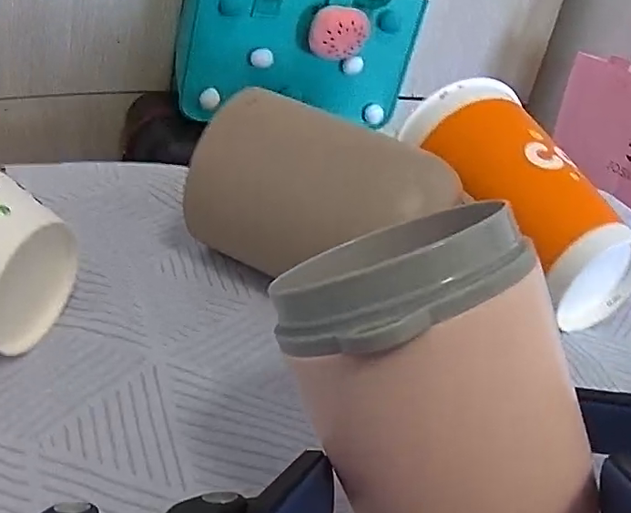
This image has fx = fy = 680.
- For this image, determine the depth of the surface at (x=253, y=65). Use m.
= 0.806
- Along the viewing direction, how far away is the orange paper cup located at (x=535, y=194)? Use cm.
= 31.5
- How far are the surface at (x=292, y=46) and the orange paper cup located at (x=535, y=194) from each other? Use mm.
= 554
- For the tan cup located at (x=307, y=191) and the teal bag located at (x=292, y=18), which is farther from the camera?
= teal bag
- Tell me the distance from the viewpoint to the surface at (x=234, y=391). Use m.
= 0.245
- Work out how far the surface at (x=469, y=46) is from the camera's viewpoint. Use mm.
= 1145
